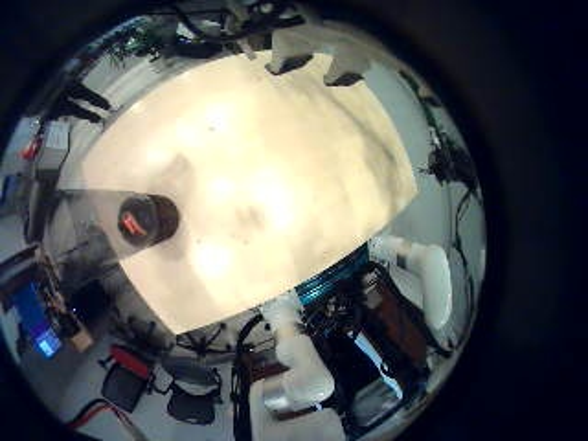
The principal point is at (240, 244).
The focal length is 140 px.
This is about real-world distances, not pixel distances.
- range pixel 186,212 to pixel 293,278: 33.2cm.
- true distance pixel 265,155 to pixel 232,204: 14.5cm.
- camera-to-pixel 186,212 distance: 32.0cm.
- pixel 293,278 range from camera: 36.2cm.
